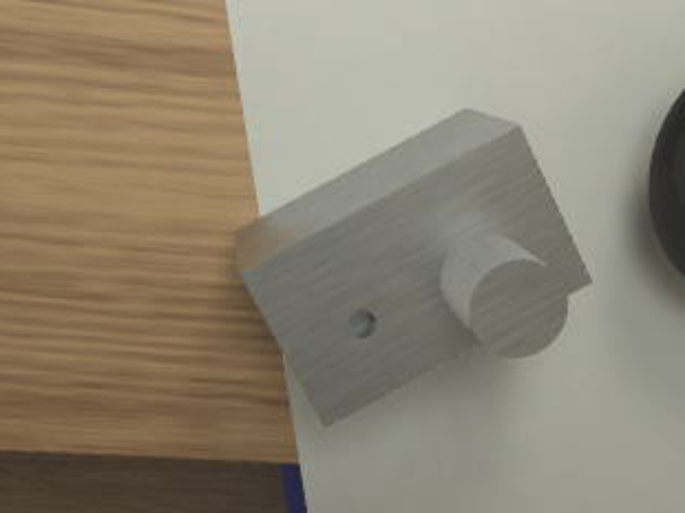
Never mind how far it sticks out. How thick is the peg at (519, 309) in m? 0.04 meters
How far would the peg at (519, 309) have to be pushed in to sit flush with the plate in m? 0.04 meters
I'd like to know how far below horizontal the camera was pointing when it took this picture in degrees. 74°
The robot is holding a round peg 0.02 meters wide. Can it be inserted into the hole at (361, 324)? no
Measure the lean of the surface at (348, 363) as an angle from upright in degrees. 90°
